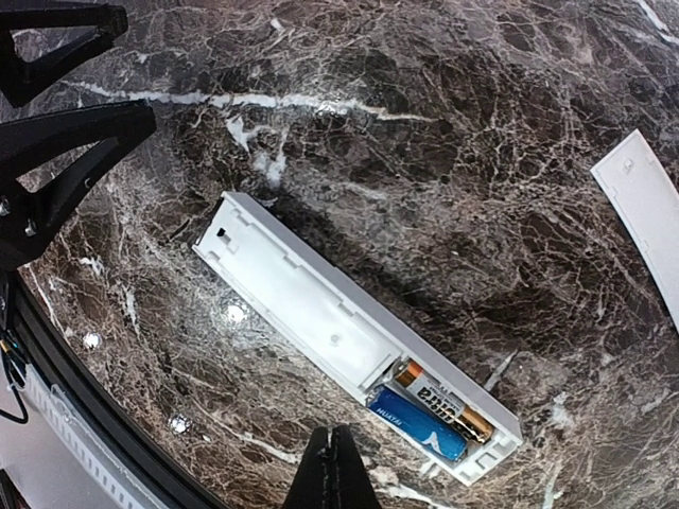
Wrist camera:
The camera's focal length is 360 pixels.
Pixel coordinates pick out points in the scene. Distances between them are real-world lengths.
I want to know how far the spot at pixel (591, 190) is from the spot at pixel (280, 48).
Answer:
About 14.5 cm, straight-line.
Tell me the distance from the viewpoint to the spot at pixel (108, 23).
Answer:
I'd estimate 11.9 cm.
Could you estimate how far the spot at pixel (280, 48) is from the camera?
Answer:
It's about 14.8 cm away.
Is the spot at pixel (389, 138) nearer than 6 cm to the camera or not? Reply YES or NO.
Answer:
NO
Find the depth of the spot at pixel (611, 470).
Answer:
Maybe 11.2 cm.
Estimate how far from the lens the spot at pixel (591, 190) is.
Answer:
The depth is 11.1 cm.
